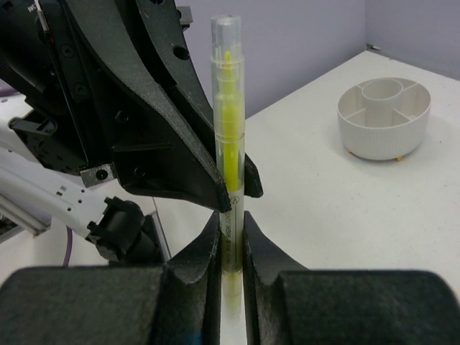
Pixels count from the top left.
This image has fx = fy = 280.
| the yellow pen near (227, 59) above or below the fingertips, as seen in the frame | above |
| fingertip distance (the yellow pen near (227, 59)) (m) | 0.08 |
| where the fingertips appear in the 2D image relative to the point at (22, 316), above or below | above |
